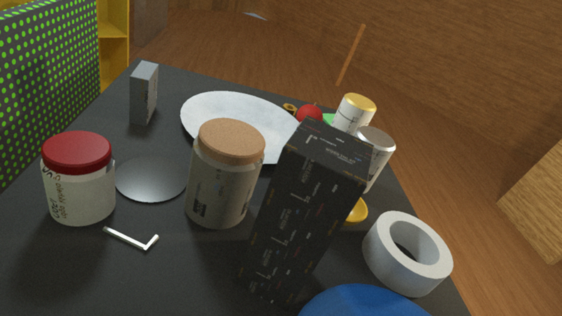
1. Is it the spot at (362, 116) or the spot at (312, 162) that's farther from the camera?
The spot at (362, 116).
2. camera-to-box located at (143, 93) minus camera-to-hex key located at (132, 241), in m? Round it.
0.14 m.
3. Find the distance between the spot at (73, 136) and the camera. [m] Round it.
0.32 m.
4. Find which of the spot at (66, 147) and the spot at (10, 169) lies farther from the camera.
The spot at (10, 169).
5. Estimate the distance between the camera and the spot at (135, 87). [m] Round it.
0.48 m.
6. What is the distance between the camera and the spot at (551, 157), in m? Round it.
1.86 m.
7. Judging from the image, how far is the box located at (143, 93) from the spot at (312, 162), in m? Round it.
0.38 m.
8. What's the length of the vector from the hex key located at (132, 241) to the spot at (73, 136), in m? Round it.
0.13 m.
